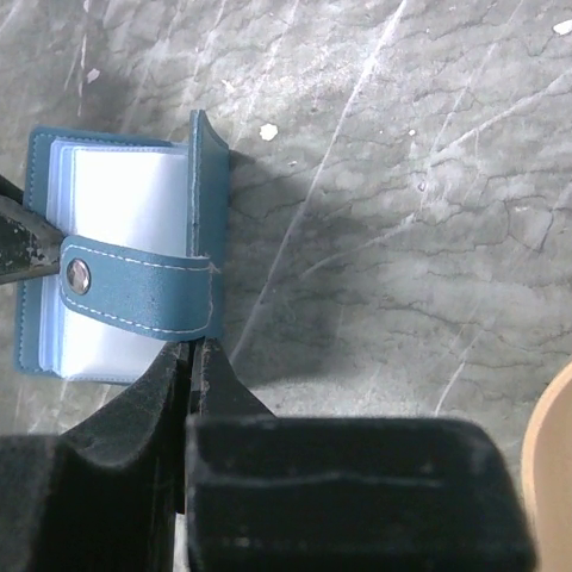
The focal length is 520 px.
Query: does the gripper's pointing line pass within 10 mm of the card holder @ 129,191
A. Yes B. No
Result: B. No
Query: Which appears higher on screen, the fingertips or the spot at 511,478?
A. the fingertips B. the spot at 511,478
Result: A. the fingertips
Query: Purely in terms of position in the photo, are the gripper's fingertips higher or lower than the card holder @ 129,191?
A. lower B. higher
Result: A. lower
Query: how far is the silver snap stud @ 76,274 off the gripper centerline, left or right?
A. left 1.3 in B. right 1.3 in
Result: A. left 1.3 in
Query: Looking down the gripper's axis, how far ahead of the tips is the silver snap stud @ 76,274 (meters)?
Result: 0.014 m
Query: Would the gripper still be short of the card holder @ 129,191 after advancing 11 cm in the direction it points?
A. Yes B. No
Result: B. No
